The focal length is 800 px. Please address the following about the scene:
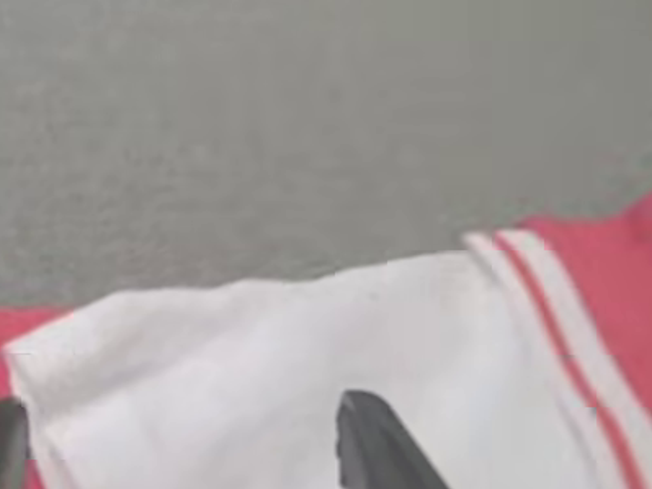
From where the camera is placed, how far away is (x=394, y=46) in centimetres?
28.2

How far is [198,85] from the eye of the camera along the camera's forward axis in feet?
0.76

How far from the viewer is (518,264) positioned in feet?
0.65

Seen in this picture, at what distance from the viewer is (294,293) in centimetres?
16.7

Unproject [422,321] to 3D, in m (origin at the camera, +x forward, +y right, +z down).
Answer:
(0.174, 0.020, 0.016)

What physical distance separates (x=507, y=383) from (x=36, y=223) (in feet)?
0.35

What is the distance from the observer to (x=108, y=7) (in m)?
0.25

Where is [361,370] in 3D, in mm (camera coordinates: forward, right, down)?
(158, 7, 25)

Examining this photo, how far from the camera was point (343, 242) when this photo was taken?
20.1 centimetres

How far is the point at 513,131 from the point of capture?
26.4cm

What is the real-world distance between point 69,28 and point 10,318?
118mm

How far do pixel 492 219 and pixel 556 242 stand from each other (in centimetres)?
2.3

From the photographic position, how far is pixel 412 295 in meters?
0.18

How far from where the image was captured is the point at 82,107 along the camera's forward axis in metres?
0.21

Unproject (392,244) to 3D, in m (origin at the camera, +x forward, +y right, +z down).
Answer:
(0.207, 0.016, 0.000)
